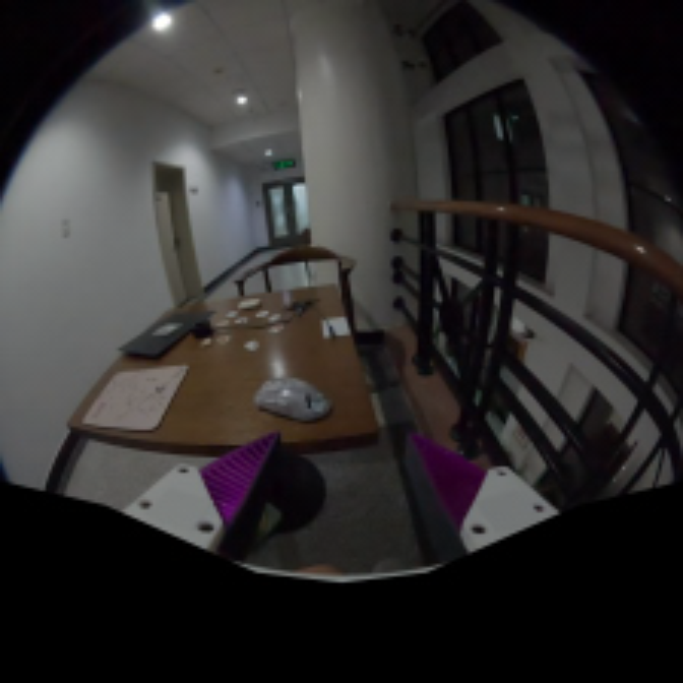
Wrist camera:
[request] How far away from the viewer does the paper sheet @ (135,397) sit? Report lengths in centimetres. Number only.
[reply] 43.1
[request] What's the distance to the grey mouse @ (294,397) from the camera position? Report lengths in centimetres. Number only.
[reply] 39.4
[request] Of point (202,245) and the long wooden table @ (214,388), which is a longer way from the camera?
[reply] point (202,245)
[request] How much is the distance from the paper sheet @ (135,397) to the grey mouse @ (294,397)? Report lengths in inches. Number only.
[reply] 14.7
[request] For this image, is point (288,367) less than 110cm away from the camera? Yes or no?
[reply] Yes
